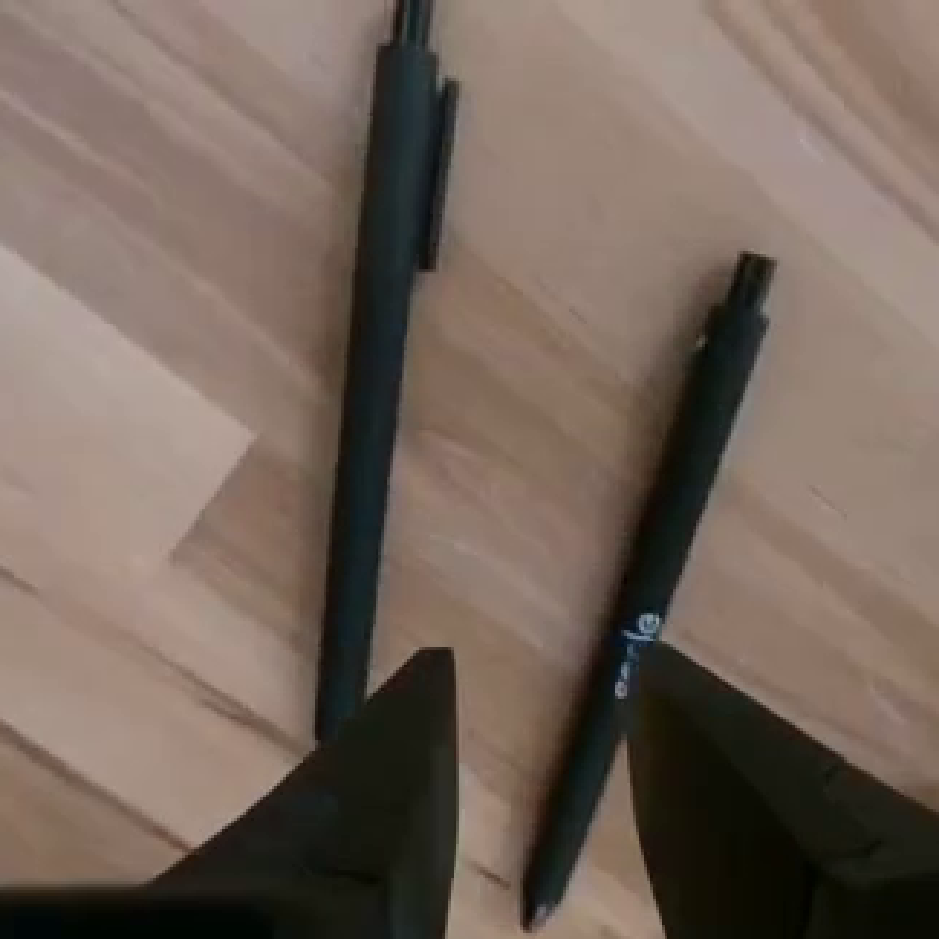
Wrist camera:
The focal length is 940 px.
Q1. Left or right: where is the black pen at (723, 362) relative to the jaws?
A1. Right

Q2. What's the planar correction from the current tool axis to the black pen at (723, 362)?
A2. 0.036 metres right and 0.026 metres up

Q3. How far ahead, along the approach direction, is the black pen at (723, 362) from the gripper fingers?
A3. 0.060 metres

